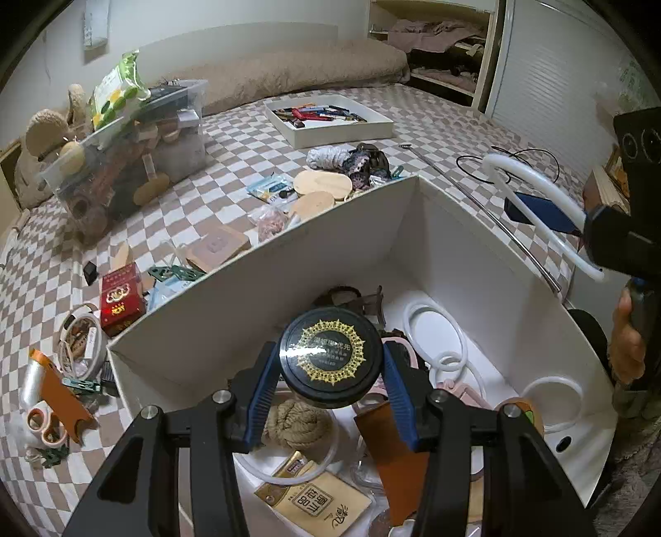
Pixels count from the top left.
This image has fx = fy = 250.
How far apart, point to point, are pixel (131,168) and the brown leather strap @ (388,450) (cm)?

56.2 centimetres

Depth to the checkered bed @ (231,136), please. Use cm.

56.0 centimetres

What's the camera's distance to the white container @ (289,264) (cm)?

17.3 centimetres

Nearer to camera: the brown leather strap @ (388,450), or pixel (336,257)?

the brown leather strap @ (388,450)

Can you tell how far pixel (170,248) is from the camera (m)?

0.321 metres

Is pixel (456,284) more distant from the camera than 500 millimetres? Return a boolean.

false

